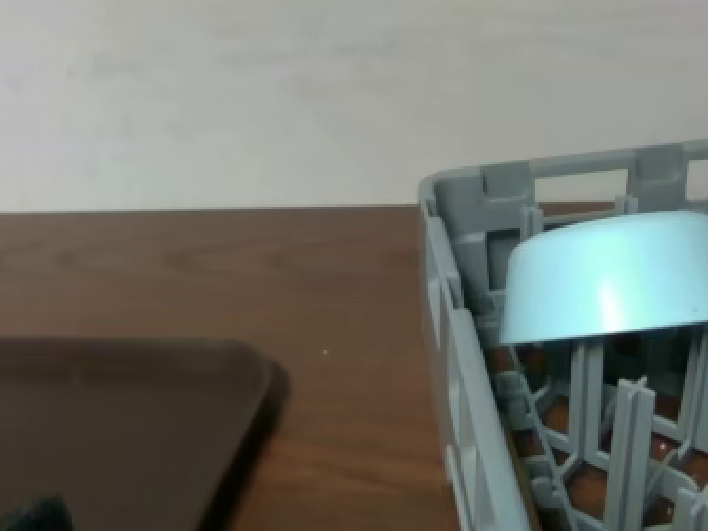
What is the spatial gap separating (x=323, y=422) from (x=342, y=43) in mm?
338

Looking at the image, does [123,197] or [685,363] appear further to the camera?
[123,197]

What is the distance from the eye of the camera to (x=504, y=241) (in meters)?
0.430

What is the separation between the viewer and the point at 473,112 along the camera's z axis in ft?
1.902

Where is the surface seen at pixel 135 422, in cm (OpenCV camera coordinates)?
(-12.6, 9.2, 40.2)

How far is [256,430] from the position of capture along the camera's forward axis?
384 mm

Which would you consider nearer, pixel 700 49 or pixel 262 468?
pixel 262 468

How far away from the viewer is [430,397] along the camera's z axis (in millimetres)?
391

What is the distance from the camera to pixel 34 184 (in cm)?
74.7

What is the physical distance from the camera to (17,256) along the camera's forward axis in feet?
2.166

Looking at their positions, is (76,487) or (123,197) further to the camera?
(123,197)

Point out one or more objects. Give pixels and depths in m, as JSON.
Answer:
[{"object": "grey lattice plastic rack", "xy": [473, 376], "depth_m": 0.217}]

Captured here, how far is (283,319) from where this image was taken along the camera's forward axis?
490mm

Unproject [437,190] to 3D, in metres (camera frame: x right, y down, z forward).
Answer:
(0.051, -0.045, 0.413)

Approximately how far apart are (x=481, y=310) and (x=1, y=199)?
1.909 ft

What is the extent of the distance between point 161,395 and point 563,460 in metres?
0.242

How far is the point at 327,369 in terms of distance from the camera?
0.428 m

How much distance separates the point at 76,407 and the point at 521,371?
0.879ft
